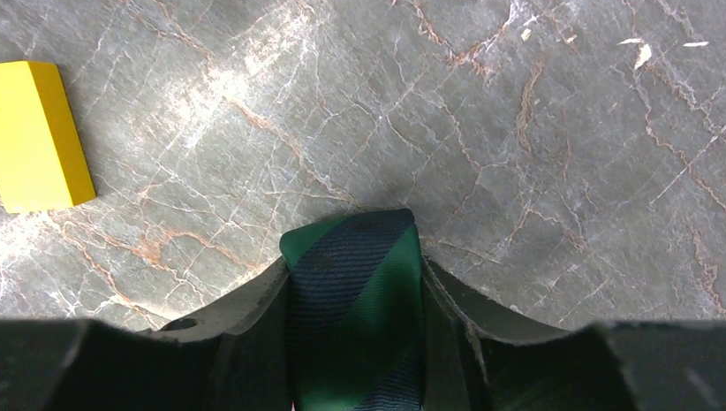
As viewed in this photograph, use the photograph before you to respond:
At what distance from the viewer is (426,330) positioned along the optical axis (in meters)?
0.10

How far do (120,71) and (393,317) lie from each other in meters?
0.13

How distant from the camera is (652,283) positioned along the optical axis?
6.15 inches

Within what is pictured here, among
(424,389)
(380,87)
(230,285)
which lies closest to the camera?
(424,389)

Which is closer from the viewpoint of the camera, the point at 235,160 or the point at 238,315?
the point at 238,315

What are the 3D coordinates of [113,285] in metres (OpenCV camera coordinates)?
(-0.105, 0.033, 0.158)

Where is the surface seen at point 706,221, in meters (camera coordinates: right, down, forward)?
(0.134, 0.006, 0.149)

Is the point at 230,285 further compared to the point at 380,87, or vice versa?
the point at 230,285

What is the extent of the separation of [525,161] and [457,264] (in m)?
0.05

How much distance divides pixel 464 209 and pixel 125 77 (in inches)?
5.27

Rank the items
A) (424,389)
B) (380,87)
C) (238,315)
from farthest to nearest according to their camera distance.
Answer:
(380,87) → (424,389) → (238,315)

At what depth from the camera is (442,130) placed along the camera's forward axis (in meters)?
0.14

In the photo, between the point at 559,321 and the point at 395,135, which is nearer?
the point at 395,135

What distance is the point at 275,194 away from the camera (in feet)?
0.48

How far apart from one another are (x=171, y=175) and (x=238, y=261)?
0.04 metres

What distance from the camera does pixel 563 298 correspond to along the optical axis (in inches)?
6.23

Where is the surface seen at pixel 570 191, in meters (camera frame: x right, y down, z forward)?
(0.080, -0.005, 0.146)

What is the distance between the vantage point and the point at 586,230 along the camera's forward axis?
0.15 metres

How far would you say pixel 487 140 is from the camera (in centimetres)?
14.1

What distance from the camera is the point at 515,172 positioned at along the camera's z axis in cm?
14.4

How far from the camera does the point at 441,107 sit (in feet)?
0.45

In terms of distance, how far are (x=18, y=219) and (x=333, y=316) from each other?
13.6 cm

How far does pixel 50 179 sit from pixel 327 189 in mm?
98
